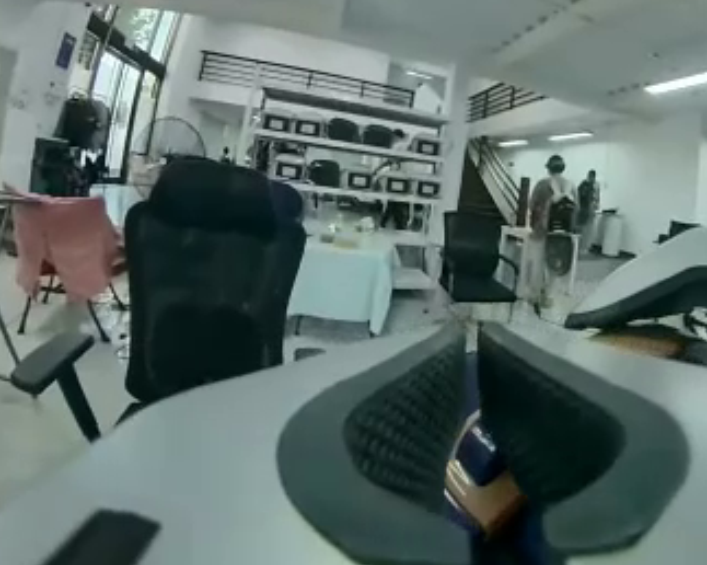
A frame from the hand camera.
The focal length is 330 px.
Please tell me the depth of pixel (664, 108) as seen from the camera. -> 106.8 in.
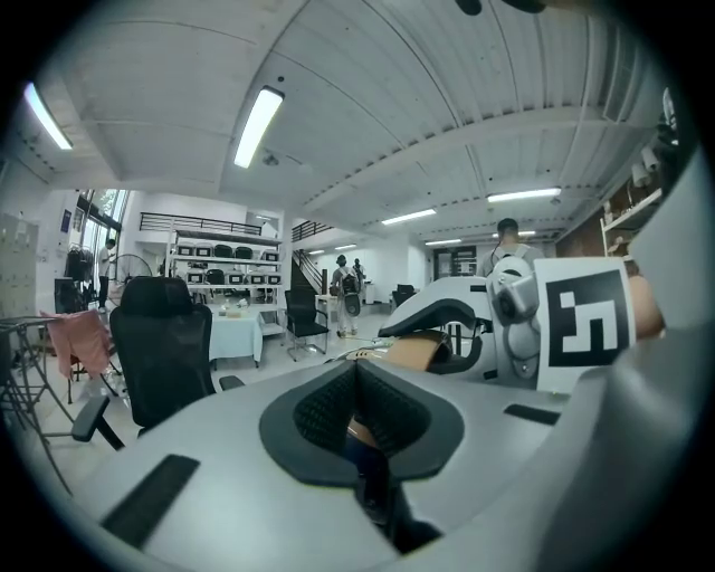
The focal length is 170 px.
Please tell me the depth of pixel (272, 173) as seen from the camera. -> 91.4 in.
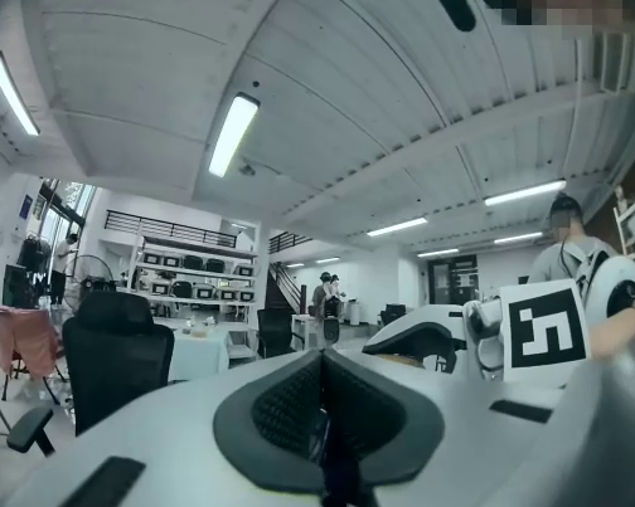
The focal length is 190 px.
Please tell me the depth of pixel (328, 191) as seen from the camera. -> 115.1 in.
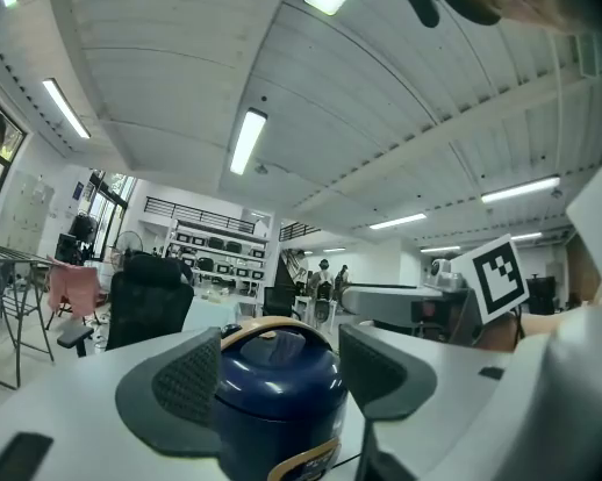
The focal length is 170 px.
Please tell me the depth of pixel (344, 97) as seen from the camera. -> 56.5 in.
